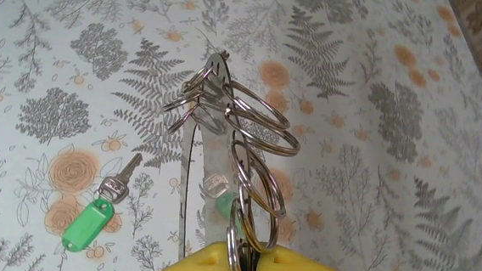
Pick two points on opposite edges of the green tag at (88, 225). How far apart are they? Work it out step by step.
Actual span: about 2.2 cm
Endpoints: (78, 216), (97, 233)
Span in the image = sqrt((97 - 78)^2 + (233 - 216)^2) = 25 px
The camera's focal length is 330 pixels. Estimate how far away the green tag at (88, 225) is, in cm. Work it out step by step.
Distance from the camera = focal length * actual span / span in the image = 330 * 2.2 / 25 = 29.0 cm
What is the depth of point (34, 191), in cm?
28.1
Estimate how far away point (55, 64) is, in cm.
33.7
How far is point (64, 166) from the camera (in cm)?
29.7
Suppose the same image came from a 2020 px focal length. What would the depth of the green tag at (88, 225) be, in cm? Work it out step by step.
Distance from the camera = focal length * actual span / span in the image = 2020 * 2.2 / 25 = 177.8 cm
